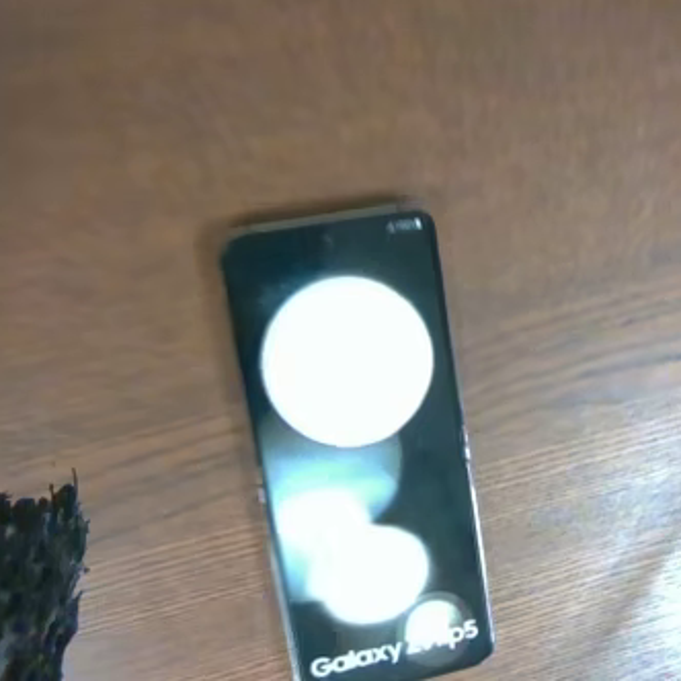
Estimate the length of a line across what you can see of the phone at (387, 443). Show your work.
Real size ≈ 7.0 cm
Opposite edges: (260, 463), (465, 432)
Size in pixels = sqrt((465 - 260)^2 + (463 - 432)^2) = 207 px
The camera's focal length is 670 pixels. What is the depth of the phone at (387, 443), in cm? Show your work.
Distance = focal length * real size / size in pixels = 670 * 7.0 / 207 = 22.7 cm
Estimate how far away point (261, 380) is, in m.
0.218
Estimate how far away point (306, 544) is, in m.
0.226
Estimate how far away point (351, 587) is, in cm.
23.1
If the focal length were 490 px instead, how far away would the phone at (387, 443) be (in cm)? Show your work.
Distance = focal length * real size / size in pixels = 490 * 7.0 / 207 = 16.6 cm
